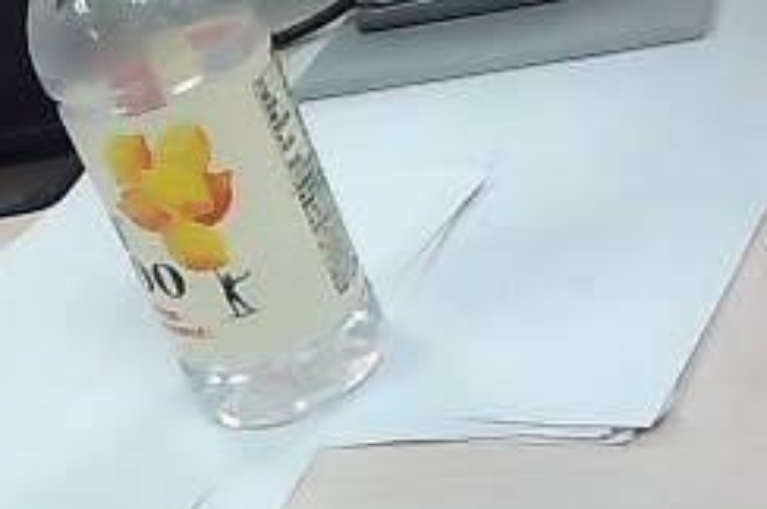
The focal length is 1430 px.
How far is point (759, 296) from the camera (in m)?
0.399
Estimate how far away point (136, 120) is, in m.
0.377
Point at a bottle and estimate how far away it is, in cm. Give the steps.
Position in the image: (152, 51)
Edges: (64, 113), (259, 18)
Span in the image = √((259 - 64)² + (113 - 18)²) = 217 px
True span ≈ 5.8 cm
Distance from the camera = focal length · true span / span in the image = 1430 · 5.8 / 217 = 38.2 cm
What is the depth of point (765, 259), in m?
0.413
